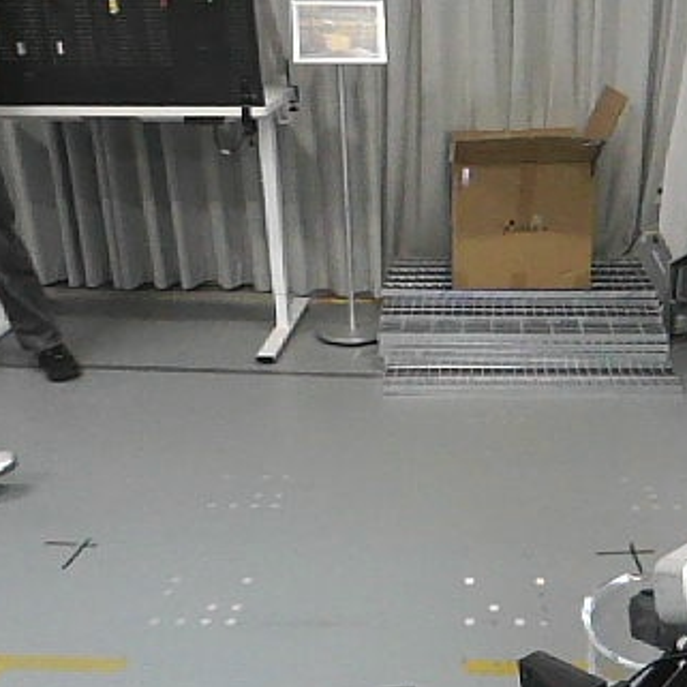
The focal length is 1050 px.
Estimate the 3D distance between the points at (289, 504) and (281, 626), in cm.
54.4
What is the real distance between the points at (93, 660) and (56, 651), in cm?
7.4
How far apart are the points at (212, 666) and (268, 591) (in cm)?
30.2
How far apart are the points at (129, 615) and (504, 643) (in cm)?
82.7
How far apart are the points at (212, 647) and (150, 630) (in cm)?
15.5
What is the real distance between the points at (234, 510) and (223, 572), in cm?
30.2
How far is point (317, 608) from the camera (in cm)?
226.3
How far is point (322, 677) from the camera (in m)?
2.150
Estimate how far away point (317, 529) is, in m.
2.674
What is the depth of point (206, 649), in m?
2.214
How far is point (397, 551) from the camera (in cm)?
246.2
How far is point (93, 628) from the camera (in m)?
2.275
